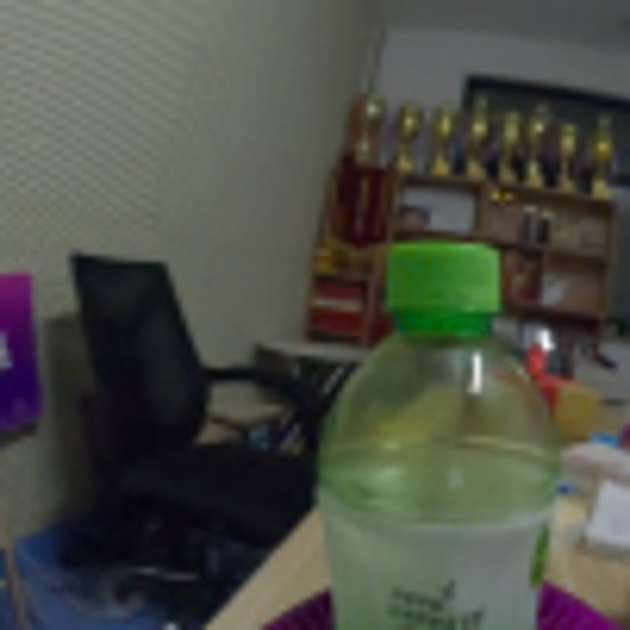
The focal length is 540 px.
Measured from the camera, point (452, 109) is 11 ft away.
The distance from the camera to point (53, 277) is 5 ft.
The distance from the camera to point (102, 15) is 4 ft.
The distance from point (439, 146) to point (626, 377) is 6 ft.
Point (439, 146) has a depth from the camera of 11 ft.
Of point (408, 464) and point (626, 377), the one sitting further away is point (626, 377).
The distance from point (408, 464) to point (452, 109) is 12 ft.
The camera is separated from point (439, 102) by 11 ft.
